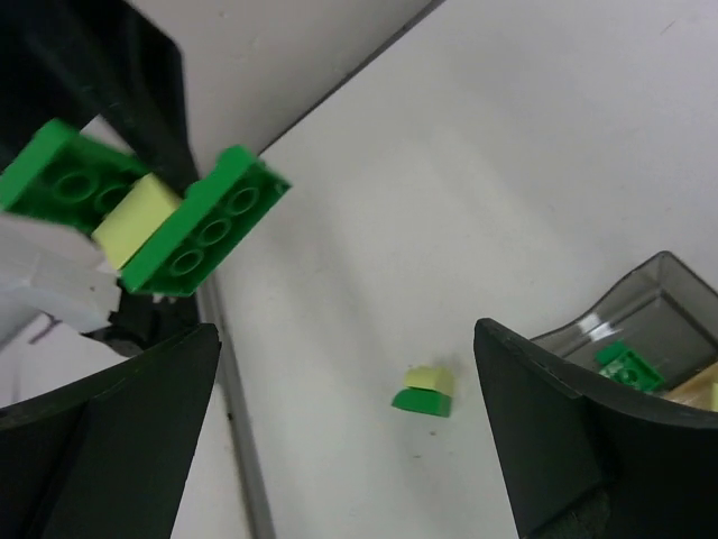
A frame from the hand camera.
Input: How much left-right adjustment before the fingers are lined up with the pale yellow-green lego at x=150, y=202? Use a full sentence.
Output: The lateral shift required before the jaws line up with the pale yellow-green lego at x=150, y=202 is 6.8 centimeters to the left.
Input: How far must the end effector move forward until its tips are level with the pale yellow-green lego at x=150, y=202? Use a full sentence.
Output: The forward distance from the fingertips along the gripper's axis to the pale yellow-green lego at x=150, y=202 is 3.7 centimeters.
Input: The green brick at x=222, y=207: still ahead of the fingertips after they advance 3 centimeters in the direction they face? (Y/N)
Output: Y
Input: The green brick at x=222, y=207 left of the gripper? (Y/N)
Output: Y
